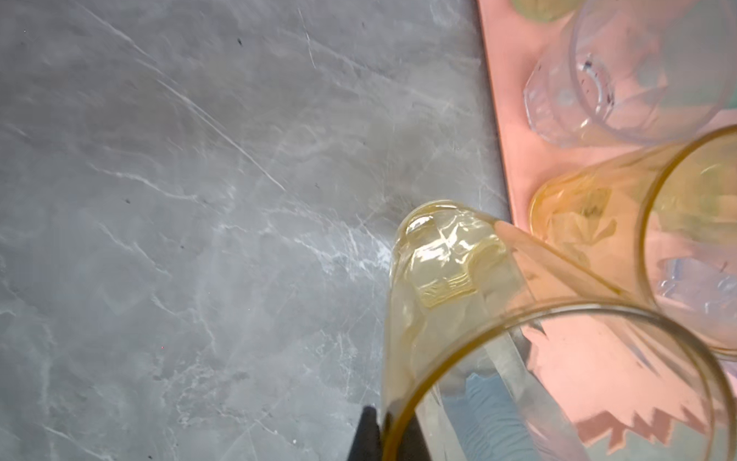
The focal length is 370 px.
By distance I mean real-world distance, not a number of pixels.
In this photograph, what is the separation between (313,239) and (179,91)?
0.462 ft

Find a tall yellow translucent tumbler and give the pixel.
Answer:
[451,260]

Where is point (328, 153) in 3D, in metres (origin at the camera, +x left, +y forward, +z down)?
(0.029, 0.275, -0.054)

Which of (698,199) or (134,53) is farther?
(134,53)

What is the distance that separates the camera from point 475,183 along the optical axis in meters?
0.270

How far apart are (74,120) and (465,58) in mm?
291

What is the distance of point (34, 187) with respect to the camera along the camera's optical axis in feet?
0.956

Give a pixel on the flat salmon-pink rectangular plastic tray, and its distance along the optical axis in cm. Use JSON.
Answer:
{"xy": [501, 83], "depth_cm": 26.0}

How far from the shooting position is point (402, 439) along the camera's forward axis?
0.268ft

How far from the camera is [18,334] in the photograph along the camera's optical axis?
0.303 meters

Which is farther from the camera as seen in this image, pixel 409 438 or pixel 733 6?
pixel 733 6

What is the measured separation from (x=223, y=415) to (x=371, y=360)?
0.121 meters

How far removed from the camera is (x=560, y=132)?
0.744 ft

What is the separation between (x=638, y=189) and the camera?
0.137 meters

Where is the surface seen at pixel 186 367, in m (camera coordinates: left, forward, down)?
(0.138, 0.297, 0.098)

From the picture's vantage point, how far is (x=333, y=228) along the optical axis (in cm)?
28.0

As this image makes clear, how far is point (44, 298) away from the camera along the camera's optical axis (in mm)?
299

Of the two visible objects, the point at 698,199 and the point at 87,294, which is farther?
the point at 87,294

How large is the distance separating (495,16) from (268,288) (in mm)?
250
